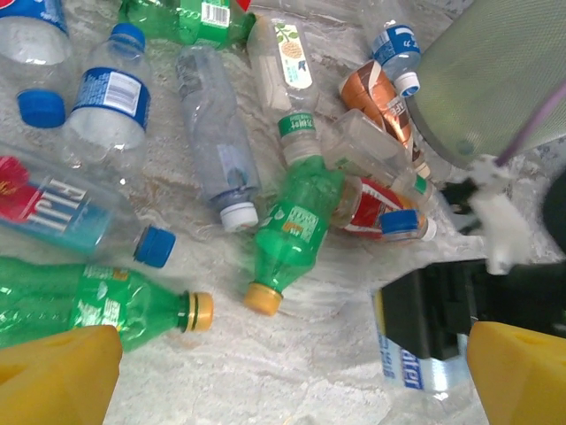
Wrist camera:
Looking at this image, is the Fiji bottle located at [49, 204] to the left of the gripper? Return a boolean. True
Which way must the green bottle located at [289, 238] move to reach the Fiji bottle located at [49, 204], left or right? left
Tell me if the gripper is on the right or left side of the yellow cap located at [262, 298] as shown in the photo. right
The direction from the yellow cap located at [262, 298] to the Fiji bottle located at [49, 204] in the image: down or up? up
